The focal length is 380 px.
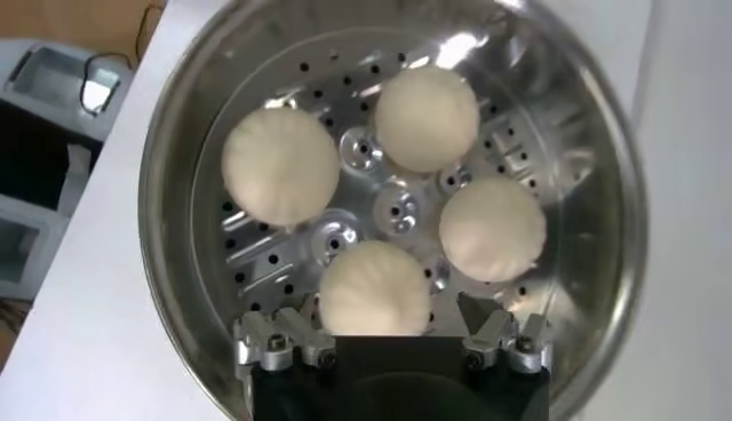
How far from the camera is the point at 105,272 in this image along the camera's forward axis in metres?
0.363

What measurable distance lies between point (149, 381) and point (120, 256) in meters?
0.124

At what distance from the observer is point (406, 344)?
0.519 feet

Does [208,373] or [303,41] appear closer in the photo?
[208,373]

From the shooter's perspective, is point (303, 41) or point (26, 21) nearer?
point (303, 41)

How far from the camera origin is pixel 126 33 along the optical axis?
3.585 feet

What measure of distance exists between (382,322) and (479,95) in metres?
0.193

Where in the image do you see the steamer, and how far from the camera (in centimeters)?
(184,149), 21.2 centimeters

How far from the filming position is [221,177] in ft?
0.826

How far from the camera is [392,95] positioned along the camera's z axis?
0.259 meters

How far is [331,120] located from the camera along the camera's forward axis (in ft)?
0.905

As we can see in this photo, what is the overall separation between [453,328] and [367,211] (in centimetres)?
10.8

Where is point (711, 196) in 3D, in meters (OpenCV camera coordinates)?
(0.358, -0.017, 0.389)

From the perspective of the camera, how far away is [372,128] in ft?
0.918

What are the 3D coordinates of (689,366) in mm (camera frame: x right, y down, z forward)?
(361, 174, 420)

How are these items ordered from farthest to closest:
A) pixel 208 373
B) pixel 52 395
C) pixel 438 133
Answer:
pixel 52 395
pixel 438 133
pixel 208 373

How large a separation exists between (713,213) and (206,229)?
0.491 m

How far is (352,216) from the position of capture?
0.270 meters
